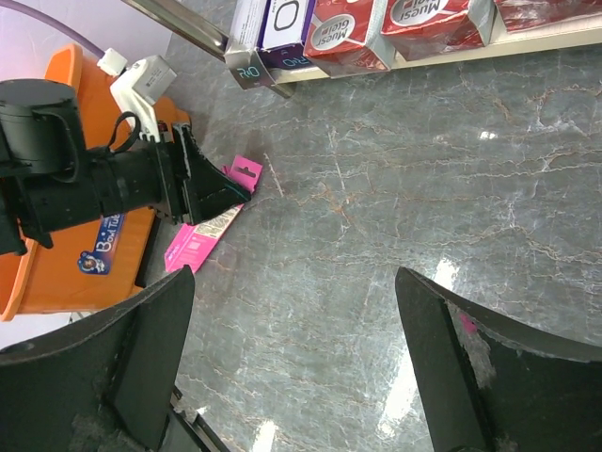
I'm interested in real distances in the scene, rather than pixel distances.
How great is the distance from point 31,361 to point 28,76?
733 millimetres

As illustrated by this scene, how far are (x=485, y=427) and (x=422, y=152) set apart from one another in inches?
10.51

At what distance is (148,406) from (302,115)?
0.362 m

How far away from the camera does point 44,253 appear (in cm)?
45.4

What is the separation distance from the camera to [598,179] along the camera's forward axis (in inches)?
9.23

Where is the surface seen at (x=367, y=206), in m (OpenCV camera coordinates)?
(0.063, -0.019, 0.343)

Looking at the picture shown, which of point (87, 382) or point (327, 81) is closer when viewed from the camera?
point (87, 382)

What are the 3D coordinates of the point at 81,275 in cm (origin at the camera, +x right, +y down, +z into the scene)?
(-29.6, 6.6, 49.6)

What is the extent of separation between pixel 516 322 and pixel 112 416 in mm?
100

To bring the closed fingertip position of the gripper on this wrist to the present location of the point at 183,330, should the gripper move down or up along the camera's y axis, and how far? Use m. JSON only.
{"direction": "down", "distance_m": 0.018}

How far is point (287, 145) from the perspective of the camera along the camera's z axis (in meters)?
0.423

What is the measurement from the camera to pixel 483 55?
239mm

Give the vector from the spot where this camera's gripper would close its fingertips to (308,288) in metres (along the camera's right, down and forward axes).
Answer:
(0.012, 0.042, 0.225)

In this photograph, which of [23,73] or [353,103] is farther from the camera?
[23,73]

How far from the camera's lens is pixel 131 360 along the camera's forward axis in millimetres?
94

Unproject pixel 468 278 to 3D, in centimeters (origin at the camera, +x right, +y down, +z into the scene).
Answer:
(12.8, 3.9, 27.7)

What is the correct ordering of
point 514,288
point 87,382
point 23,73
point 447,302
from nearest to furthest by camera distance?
point 87,382, point 447,302, point 514,288, point 23,73

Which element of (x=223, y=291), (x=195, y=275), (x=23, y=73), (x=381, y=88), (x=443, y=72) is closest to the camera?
(x=443, y=72)

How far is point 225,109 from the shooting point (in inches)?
20.24

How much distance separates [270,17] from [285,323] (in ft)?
0.950

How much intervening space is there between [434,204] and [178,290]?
0.234 metres

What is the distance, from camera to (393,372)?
0.304 m

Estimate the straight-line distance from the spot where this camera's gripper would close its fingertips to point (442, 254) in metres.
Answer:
0.184

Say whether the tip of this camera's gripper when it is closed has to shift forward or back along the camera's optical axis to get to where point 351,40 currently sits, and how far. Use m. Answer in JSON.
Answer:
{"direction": "forward", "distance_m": 0.102}

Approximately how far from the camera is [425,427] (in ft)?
0.921

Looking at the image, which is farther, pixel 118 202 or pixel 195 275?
pixel 195 275

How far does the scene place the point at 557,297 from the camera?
240 millimetres
